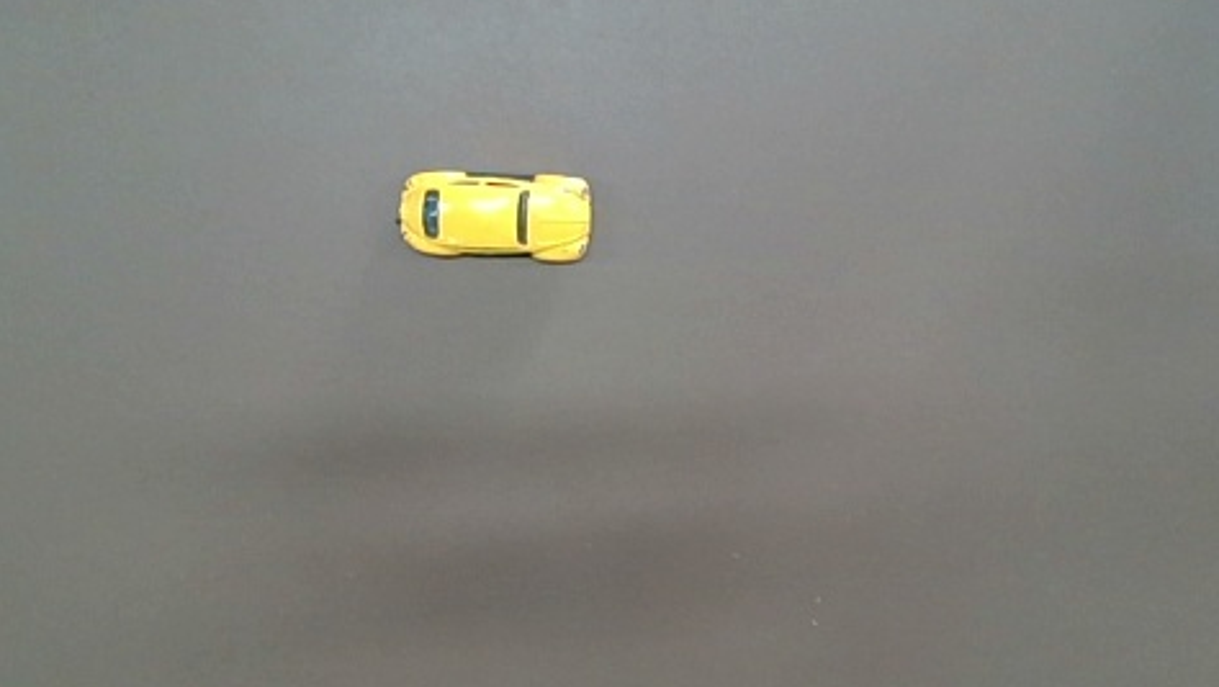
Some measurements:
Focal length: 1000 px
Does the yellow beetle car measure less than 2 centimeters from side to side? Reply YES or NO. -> NO
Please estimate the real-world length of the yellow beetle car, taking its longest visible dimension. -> roughly 10.4 centimeters
